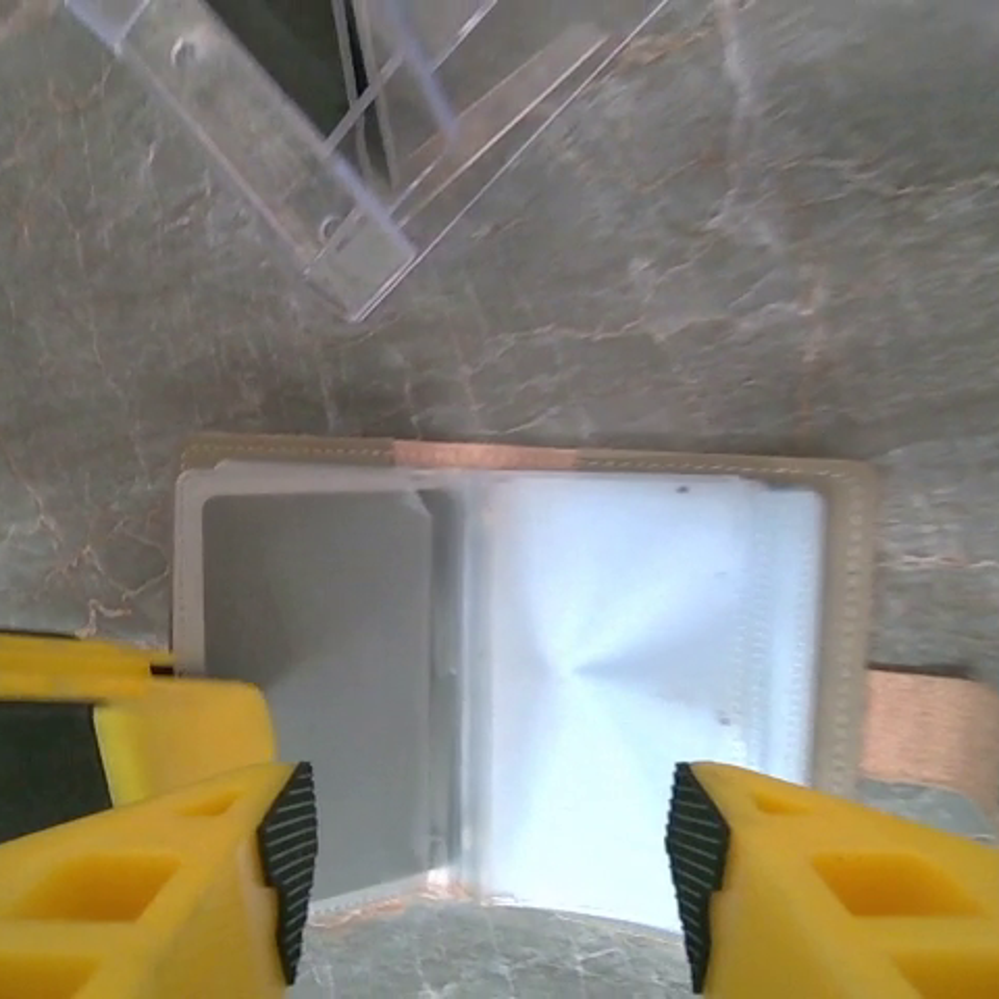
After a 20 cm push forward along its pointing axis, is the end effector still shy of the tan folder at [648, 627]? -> No
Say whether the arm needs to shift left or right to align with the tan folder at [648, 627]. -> right
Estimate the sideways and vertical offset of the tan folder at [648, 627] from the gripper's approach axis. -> 3.2 cm right; 2.5 cm down
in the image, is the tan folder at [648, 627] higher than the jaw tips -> Yes
